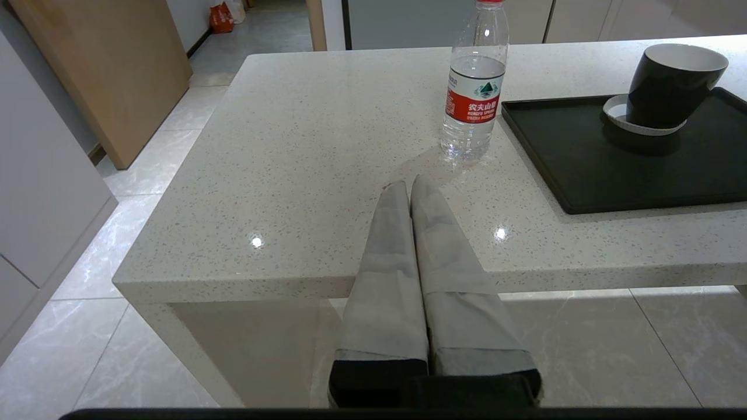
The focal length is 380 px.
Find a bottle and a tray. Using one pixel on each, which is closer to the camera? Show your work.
Bottle: pixel (481, 48), depth ≈ 40.5 cm
Tray: pixel (610, 170), depth ≈ 47.2 cm
Depths: 40.5 < 47.2
Answer: bottle
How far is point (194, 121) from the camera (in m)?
1.960
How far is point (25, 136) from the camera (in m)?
1.092
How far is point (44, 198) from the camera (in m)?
1.134
